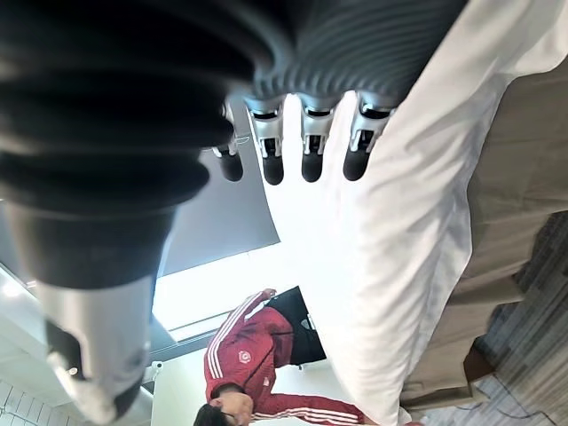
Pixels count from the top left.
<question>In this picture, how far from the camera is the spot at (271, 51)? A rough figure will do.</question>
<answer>7 centimeters</answer>
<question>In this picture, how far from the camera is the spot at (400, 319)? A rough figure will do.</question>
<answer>48 centimeters</answer>
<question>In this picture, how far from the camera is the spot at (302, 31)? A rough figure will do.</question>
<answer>7 centimeters</answer>
